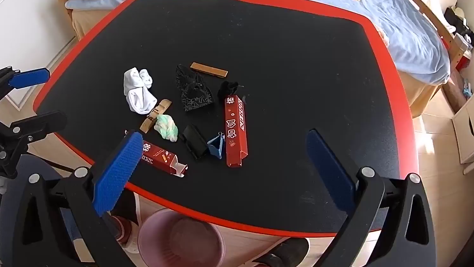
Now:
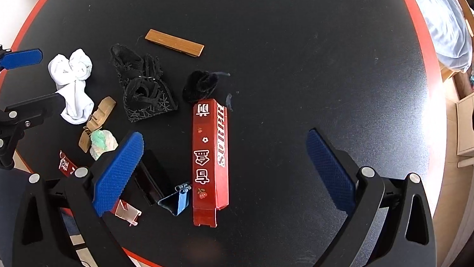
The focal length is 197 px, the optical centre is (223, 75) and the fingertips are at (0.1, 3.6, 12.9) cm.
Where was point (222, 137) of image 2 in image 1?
[241, 115]
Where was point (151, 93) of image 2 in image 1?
[199, 93]
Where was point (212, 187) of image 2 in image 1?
[237, 140]
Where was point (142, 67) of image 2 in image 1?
[195, 78]
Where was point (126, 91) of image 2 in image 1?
[185, 90]
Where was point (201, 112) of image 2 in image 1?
[229, 101]
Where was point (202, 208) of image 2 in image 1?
[232, 153]
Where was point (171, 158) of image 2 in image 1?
[210, 130]
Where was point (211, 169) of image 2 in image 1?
[237, 130]
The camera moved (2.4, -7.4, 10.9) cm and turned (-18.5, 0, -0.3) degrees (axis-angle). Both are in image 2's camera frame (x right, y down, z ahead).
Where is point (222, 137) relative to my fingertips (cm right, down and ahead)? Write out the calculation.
Match in image 1: (241, 115)
Lens distortion: small
Without the rotation = (241, 115) rotated by (18.5, 0, 0.3) degrees = (241, 51)
Disparity in y = 51 − 137 = -86 px
Pixels from centre = 51 − 75 = -24 px
Depth = (focal length × move down − pixels from centre × move ahead) / disparity = (197 × (-7.4) − (-24) × 10.9) / (-86) = (-1457.8 − (-261.6)) / (-86) = -1196.2 / (-86) = 13.9 cm
Right of the camera = (x − centre x) × depth / focal length = (222 − 223) × 13.9 / 197 = -0.1 cm
Down from the camera = (y − centre y) × depth / focal length = (137 − 75) × 13.9 / 197 = 4.4 cm
From the fingertips = (right, down, depth) − fingertips = (-0.1, 4.4, 13.9) − (0.1, 3.6, 12.9) = (-0.2, 0.8, 1.0) cm
Between the fingers? maybe
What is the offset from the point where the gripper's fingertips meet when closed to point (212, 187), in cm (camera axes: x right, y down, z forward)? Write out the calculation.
Match in image 1: (237, 140)
Lens distortion: too large to triangulate
Depth by eye ≈ 11.6 cm
Right of the camera ≈ -0.7 cm
Down from the camera ≈ 7.4 cm
From the fingertips = (right, down, depth) − fingertips = (-0.7, 7.4, 11.6) − (0.1, 3.6, 12.9) = (-0.8, 3.8, -1.3) cm
Between the fingers? no
